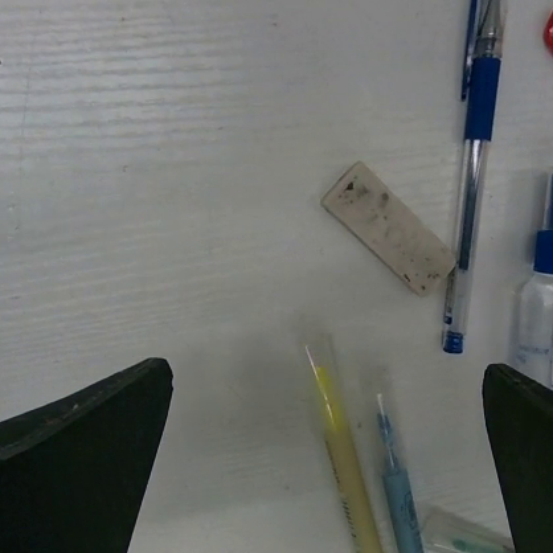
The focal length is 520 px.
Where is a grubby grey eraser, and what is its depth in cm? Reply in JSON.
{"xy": [388, 228], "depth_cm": 19.1}
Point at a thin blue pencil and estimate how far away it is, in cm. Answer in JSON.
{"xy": [404, 543], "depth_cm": 22.8}
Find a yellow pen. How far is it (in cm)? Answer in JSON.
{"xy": [348, 482], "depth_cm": 21.8}
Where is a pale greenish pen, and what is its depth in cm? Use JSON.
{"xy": [470, 540], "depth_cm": 23.8}
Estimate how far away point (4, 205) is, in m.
0.173
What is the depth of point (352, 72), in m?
0.186
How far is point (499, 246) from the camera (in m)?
0.212
